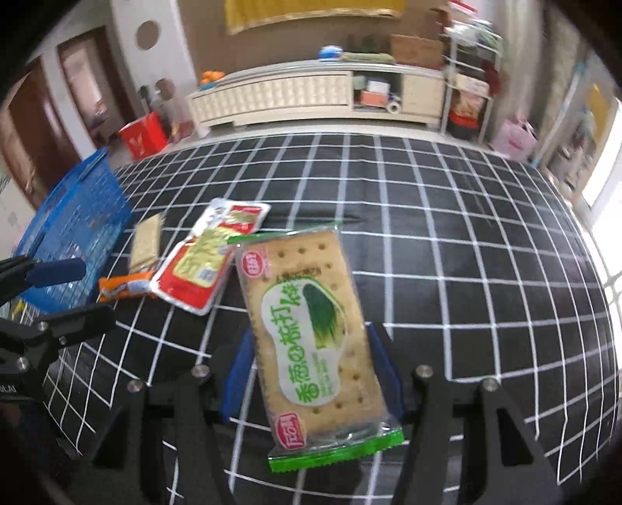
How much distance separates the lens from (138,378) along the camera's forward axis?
16.8 cm

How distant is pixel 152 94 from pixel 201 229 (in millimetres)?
2191

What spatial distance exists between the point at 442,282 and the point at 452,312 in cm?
3.1

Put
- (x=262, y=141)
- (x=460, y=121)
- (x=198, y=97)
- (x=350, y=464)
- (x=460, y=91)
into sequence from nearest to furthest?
(x=350, y=464)
(x=262, y=141)
(x=460, y=91)
(x=460, y=121)
(x=198, y=97)

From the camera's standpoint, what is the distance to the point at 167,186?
0.350 meters

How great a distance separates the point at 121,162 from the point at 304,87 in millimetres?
2011

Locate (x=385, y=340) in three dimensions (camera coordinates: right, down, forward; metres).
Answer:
(0.032, 0.033, 0.096)

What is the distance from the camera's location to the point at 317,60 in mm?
1126

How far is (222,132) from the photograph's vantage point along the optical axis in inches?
57.82

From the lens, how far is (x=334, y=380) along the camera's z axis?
100 millimetres

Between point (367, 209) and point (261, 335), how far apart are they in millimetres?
198

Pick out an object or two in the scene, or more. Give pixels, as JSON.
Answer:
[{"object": "shelves", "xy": [470, 81]}]

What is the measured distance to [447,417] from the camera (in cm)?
5.1

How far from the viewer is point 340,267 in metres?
0.122

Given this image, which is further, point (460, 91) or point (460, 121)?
point (460, 121)

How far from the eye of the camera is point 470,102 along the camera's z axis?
0.963 metres

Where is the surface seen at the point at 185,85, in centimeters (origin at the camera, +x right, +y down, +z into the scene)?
(-108.9, -153.3, 138.6)

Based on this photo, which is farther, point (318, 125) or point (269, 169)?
point (318, 125)
